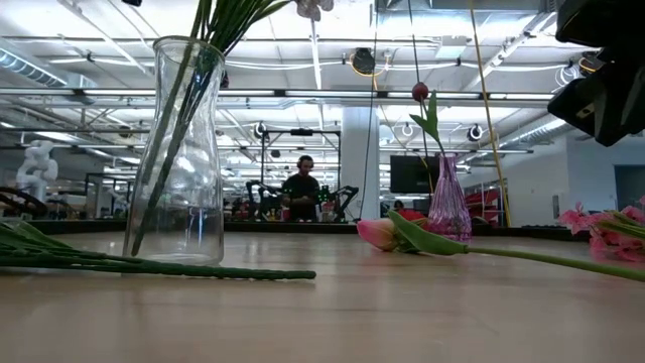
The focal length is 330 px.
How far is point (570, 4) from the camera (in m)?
0.29
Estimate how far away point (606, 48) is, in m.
0.30
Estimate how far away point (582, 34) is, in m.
0.29
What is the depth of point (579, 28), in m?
0.29
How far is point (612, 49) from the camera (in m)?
0.29
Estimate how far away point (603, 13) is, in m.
0.27
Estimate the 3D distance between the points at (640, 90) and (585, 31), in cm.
8.6
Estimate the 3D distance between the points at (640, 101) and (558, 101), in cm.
10.8
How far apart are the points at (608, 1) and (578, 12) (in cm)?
2.0
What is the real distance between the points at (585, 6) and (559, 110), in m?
0.11
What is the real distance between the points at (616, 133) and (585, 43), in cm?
9.8
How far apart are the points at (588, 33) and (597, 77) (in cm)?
4.1
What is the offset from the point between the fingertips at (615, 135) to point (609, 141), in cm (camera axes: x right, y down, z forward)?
0.3, 0.4, 0.9
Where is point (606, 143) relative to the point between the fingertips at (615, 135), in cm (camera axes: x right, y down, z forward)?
0.1, 0.5, 0.9
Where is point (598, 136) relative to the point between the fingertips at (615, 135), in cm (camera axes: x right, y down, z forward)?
-0.3, -0.1, 1.2
